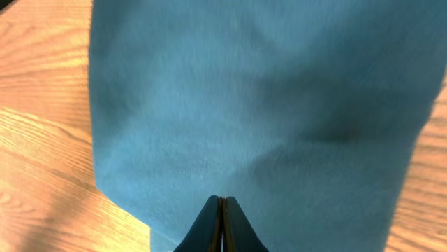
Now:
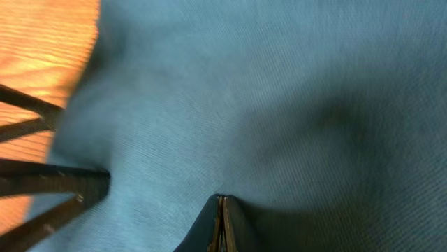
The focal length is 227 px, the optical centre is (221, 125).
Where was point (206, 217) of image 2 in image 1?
on the gripper
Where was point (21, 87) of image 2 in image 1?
[51, 51]
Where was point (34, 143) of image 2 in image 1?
[75, 98]
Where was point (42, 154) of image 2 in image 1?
[85, 106]
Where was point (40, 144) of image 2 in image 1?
[81, 98]
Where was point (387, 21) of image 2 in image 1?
out of view
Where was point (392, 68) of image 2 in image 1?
out of view
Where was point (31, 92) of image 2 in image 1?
[61, 54]
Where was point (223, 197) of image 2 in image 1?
on the gripper
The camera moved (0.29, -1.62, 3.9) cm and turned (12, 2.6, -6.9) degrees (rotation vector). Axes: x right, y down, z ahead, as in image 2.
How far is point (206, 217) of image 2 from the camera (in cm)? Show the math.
Match in image 1: it moves with the camera, so can't triangulate
Depth by eye ≈ 7.2 cm
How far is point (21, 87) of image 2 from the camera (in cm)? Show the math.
Match in image 1: (51, 51)
Lens distortion: small
Without the rotation = (51, 51) rotated by (-12, -2.6, 6.9) degrees = (51, 79)
Shift in x = 51 - 21 = 30 px
Pixels from centre = 51 - 221 = -170 px
Depth = (focal length * move right - pixels from centre * move ahead) / shift = (227 * 0.29 - (-170) * 3.9) / 30 = (65.83 - (-663)) / 30 = 728.83 / 30 = 24.3 cm
